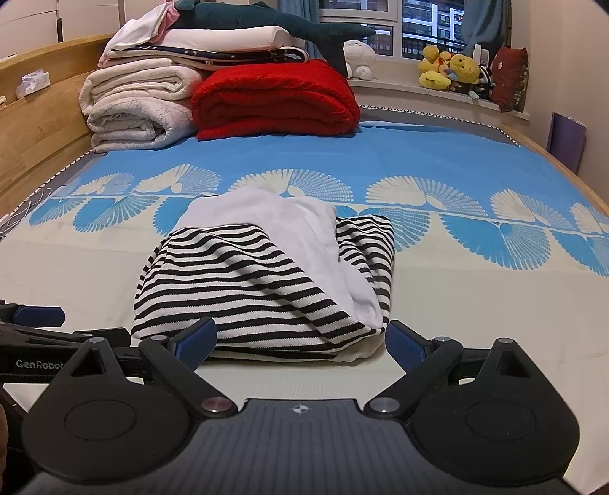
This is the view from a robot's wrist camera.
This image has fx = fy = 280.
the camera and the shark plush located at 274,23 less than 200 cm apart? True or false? true
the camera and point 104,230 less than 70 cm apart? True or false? true
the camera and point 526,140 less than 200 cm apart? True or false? true
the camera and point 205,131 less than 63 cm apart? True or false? false
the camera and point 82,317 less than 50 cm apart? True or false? true
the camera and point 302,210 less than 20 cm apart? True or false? false
